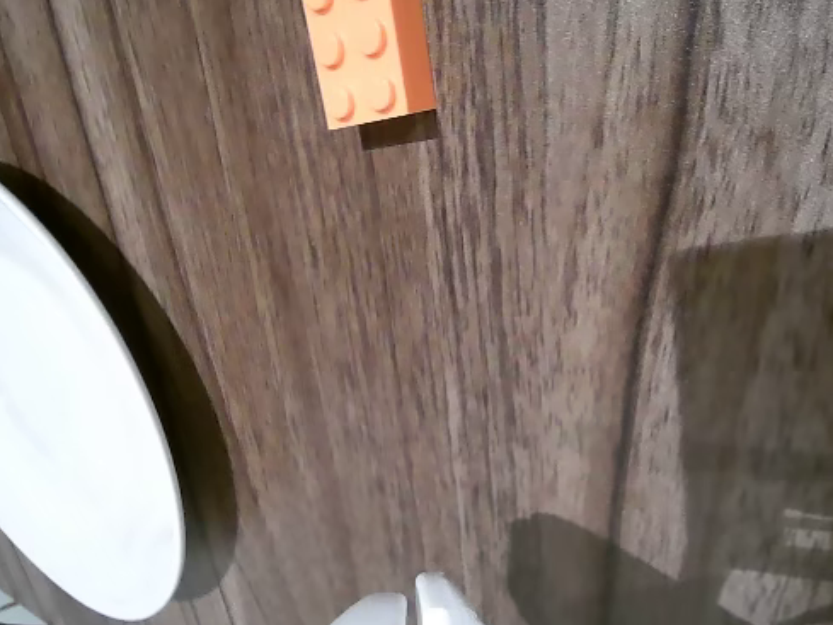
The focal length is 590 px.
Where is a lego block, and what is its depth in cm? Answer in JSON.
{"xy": [365, 22], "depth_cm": 9.8}
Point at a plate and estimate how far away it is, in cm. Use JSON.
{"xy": [12, 372], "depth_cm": 25.6}
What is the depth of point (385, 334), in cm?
13.5
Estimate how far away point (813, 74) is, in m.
0.08
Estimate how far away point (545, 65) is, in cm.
9.4
